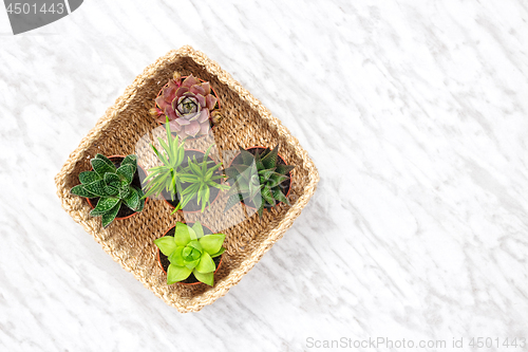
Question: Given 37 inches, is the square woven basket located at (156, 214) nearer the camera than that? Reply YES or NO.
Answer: YES

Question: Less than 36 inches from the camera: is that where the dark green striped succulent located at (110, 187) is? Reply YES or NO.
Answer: YES

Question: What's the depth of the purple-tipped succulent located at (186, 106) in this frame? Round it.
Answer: Estimated at 15 inches.

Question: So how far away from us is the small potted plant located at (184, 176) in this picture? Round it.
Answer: Approximately 15 inches.

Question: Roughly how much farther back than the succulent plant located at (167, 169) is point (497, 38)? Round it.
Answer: By about 3 inches.

